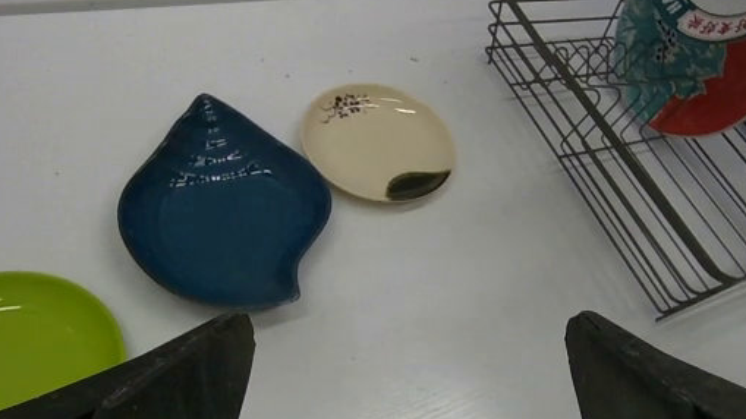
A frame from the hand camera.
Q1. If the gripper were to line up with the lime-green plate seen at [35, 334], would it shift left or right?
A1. I'd say left.

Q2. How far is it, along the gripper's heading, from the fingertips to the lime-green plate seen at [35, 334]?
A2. About 0.122 m.

